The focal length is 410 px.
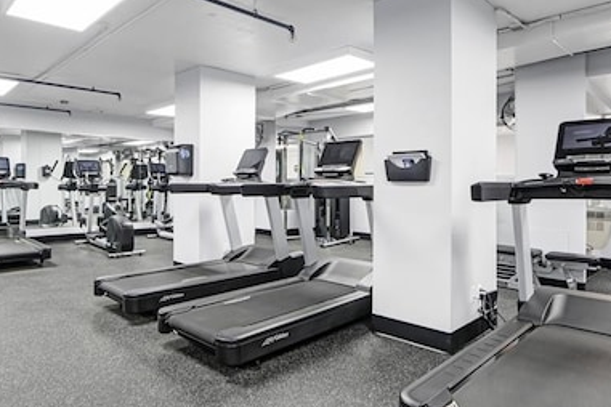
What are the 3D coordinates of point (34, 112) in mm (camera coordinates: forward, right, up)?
(8531, -5867, 1965)

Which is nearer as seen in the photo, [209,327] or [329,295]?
[209,327]

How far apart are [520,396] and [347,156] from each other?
2.74 m

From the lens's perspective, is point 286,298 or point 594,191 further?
point 286,298

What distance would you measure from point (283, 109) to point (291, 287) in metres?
5.37

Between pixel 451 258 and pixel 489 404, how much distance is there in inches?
51.1

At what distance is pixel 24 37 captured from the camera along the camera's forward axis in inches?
170

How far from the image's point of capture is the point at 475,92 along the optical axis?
3.26 meters

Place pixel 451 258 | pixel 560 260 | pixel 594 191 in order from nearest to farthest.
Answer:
pixel 594 191
pixel 451 258
pixel 560 260

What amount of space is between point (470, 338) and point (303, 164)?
6.04m

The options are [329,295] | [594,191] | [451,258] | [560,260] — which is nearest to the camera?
[594,191]

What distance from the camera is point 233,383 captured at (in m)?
2.52

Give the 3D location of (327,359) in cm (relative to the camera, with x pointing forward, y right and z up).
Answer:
(291, 14, -107)

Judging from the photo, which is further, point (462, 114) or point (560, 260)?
point (560, 260)

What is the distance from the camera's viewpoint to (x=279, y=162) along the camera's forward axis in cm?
910

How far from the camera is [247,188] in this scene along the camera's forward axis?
13.7ft

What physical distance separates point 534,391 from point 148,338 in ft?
8.55

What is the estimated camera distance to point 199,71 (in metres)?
5.45

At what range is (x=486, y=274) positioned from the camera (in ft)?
11.3

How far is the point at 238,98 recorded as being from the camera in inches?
232

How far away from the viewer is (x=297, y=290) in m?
3.78

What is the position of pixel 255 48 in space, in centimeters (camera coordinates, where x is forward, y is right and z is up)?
(477, -60, 185)

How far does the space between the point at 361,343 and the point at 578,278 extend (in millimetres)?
2924
